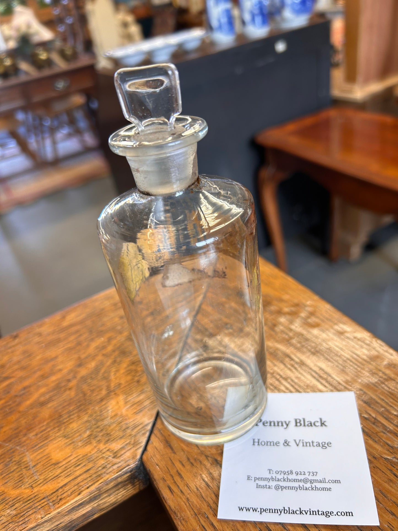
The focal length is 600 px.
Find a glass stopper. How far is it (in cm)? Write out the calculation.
Pixel: (149, 94)
Opposite edges: (116, 72), (178, 114)
Span in pixels = √((178 - 116)² + (114 - 72)²) = 75 px
True span ≈ 2.5 cm
Distance from the camera = focal length × true span / span in pixels = 600 × 2.5 / 75 = 20.0 cm
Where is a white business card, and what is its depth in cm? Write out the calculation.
Pixel: (300, 464)
Opposite edges: (221, 485), (364, 448)
Span in pixels = √((364 - 221)² + (485 - 448)²) = 148 px
True span ≈ 5.6 cm
Distance from the camera = focal length × true span / span in pixels = 600 × 5.6 / 148 = 22.7 cm
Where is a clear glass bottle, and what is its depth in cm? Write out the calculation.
Pixel: (186, 268)
Opposite edges: (143, 69), (223, 441)
Span in pixels = √((223 - 143)² + (441 - 69)²) = 381 px
True span ≈ 14.3 cm
Distance from the camera = focal length × true span / span in pixels = 600 × 14.3 / 381 = 22.5 cm
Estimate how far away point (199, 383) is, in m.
0.252
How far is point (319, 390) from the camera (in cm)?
25.3
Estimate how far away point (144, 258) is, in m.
0.211
